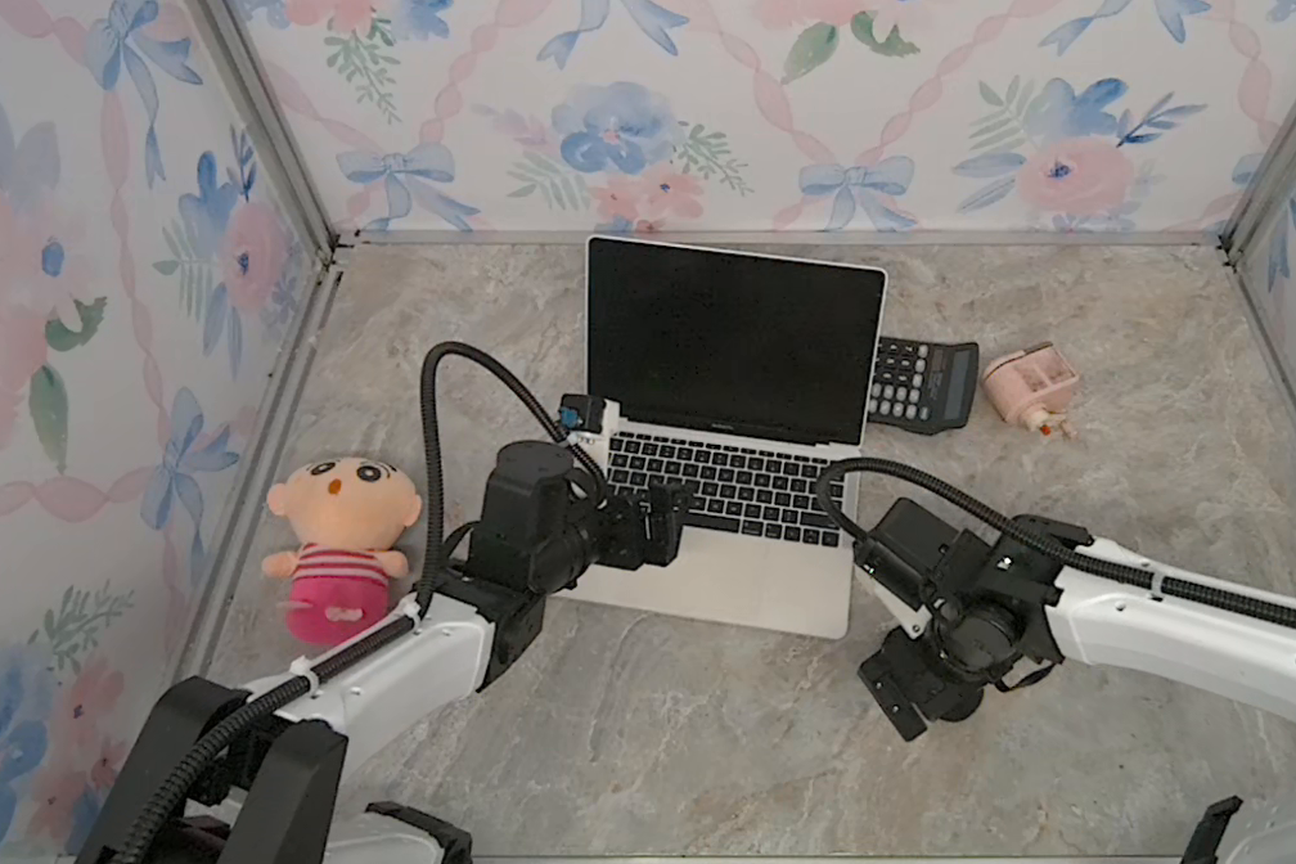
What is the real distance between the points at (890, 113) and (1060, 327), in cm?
32.4
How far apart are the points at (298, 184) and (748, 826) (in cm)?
88.4
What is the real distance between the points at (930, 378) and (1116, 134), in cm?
38.8
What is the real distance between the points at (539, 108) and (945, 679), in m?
0.757
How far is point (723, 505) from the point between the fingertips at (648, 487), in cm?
11.1
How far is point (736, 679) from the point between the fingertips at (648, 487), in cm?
19.2
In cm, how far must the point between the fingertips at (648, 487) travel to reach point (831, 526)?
19.6
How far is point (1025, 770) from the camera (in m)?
0.831
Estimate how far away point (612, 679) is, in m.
0.880
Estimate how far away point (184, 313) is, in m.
0.971
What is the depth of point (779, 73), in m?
1.083
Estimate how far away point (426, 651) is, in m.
0.573
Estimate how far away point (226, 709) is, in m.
0.461
